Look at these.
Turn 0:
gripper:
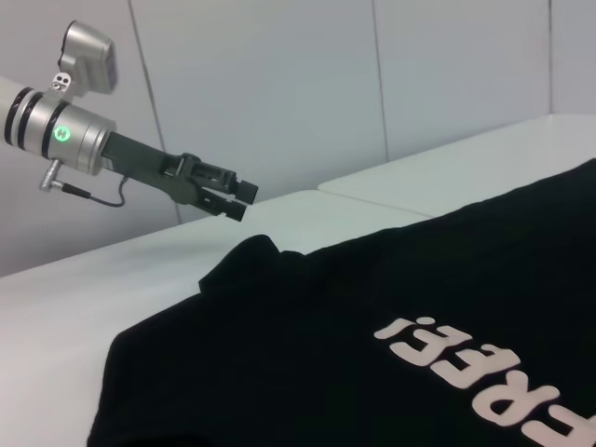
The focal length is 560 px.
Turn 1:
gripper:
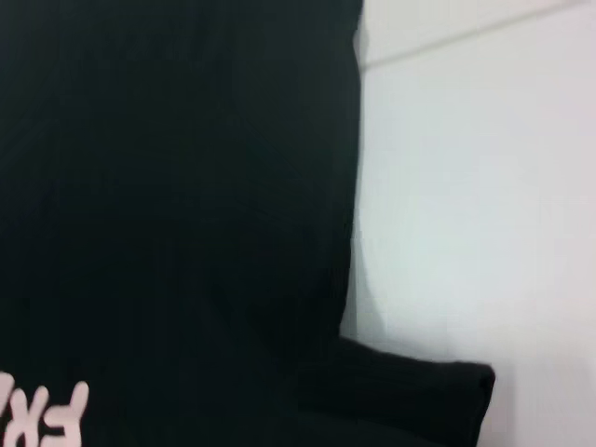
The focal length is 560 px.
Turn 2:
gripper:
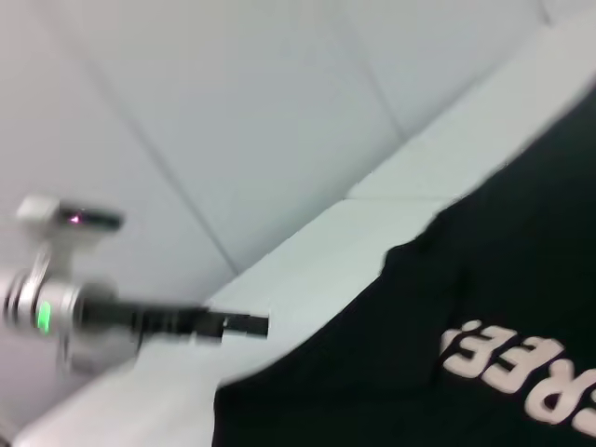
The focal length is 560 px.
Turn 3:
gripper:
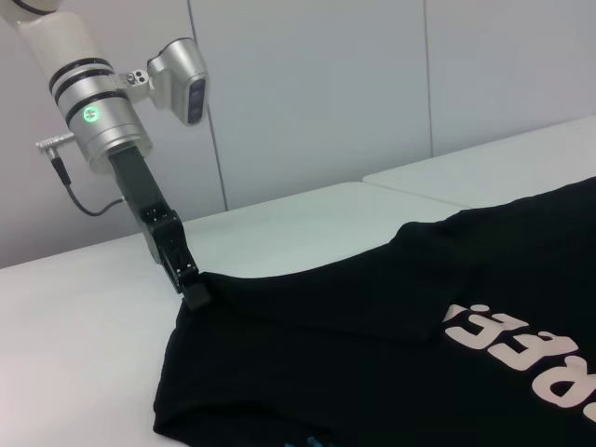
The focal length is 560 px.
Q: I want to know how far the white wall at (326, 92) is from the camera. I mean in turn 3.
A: 91.5 centimeters
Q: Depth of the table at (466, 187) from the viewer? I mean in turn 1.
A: 31.2 centimeters
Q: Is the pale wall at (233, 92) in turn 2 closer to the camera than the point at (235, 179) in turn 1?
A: No
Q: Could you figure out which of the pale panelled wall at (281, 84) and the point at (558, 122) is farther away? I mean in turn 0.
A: The point at (558, 122)
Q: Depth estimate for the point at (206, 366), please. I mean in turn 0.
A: 41.7 centimeters
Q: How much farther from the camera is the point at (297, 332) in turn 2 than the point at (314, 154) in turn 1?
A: 23.9 centimeters
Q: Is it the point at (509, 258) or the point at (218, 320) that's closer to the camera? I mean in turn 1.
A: The point at (509, 258)
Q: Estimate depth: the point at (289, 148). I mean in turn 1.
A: 37.7 centimeters
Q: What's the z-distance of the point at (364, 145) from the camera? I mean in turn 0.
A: 99.8 centimeters
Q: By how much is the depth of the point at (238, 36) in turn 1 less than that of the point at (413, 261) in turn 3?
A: 8.6 centimeters
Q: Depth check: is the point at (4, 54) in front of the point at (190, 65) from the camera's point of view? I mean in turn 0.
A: Yes
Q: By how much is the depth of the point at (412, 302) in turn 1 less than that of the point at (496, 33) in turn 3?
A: 71.1 centimeters
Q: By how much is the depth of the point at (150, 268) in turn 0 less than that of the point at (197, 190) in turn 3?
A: 21.4 centimeters
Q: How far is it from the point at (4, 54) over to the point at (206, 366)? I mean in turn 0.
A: 53.9 centimeters
